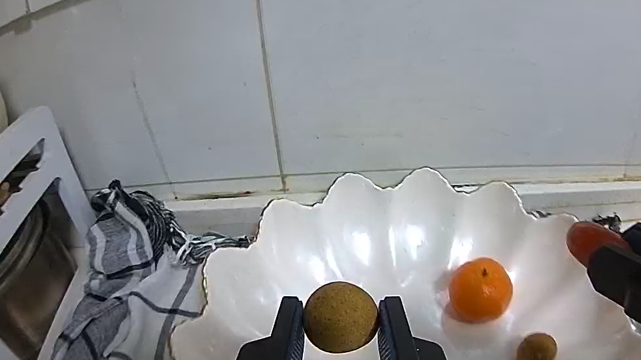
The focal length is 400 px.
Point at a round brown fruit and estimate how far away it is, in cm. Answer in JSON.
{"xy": [342, 318], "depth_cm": 11.0}
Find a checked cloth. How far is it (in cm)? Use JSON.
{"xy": [104, 331], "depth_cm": 25.7}
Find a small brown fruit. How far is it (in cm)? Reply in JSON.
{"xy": [535, 351], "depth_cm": 22.4}
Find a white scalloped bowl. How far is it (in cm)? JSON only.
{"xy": [397, 220], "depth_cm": 31.3}
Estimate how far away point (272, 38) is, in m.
0.27
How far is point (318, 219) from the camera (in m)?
0.30
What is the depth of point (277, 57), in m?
0.27
